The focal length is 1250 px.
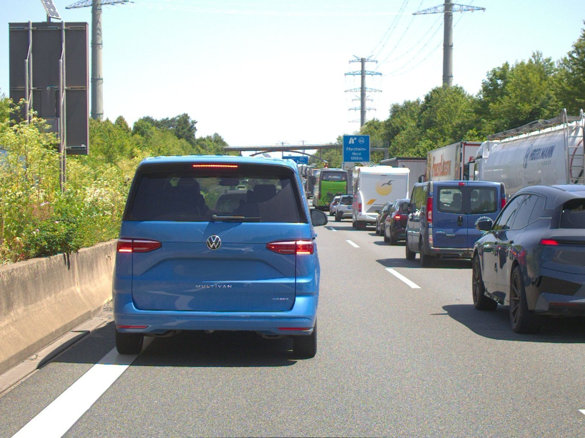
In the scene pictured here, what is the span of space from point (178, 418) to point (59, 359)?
3.79 m

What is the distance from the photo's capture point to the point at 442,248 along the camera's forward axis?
2735 centimetres

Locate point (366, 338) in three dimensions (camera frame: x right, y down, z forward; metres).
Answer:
(0.80, 1.29, 13.49)

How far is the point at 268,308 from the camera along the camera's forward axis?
10.9 metres

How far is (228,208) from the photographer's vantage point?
10938 mm

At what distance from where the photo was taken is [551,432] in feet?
27.5

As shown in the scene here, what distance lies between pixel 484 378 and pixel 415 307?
6.86 metres

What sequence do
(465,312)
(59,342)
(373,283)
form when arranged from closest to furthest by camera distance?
(59,342) < (465,312) < (373,283)

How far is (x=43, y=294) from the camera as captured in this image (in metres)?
13.1

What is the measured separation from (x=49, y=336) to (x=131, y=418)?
4180mm

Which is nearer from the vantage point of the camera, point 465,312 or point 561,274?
point 561,274

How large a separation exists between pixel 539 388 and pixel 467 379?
0.74 meters

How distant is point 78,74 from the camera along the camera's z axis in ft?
65.0

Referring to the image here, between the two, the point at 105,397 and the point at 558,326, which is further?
the point at 558,326

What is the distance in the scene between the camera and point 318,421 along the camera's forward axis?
8.56m

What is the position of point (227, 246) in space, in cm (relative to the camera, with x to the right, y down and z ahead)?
(-55, 23, 1073)

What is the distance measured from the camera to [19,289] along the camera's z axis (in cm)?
1203

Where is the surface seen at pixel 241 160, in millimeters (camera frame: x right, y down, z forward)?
(-454, -525, 11183)

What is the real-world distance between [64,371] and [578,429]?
461 cm

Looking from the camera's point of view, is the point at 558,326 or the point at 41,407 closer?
the point at 41,407

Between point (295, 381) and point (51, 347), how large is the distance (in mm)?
3247

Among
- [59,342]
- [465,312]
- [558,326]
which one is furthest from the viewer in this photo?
[465,312]

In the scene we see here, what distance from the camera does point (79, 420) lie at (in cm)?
848
